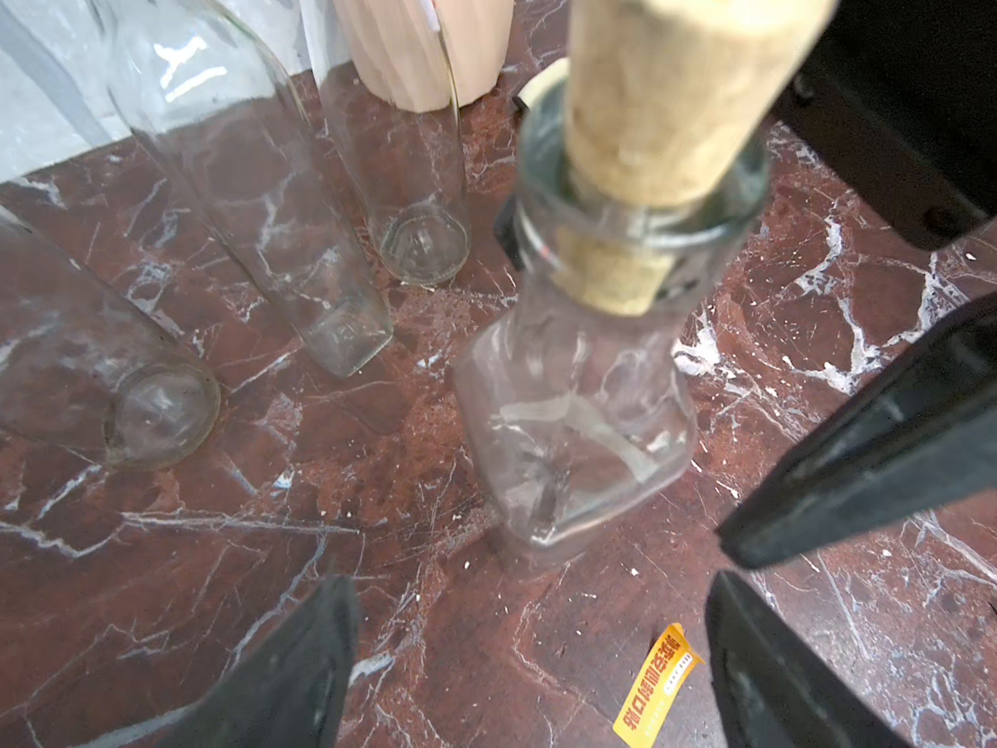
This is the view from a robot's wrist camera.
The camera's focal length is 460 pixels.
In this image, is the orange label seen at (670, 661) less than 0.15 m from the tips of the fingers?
no

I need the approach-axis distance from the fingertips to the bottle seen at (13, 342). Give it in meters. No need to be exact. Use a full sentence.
In the gripper's forward direction, the gap from the tips to the bottle seen at (13, 342) measures 0.10 m.

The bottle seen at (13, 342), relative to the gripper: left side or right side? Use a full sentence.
The bottle seen at (13, 342) is positioned to the gripper's left.

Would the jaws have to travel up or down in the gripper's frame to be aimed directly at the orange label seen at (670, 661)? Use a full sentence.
In the gripper's frame, pointing straight at the orange label seen at (670, 661) requires the gripper to move down.

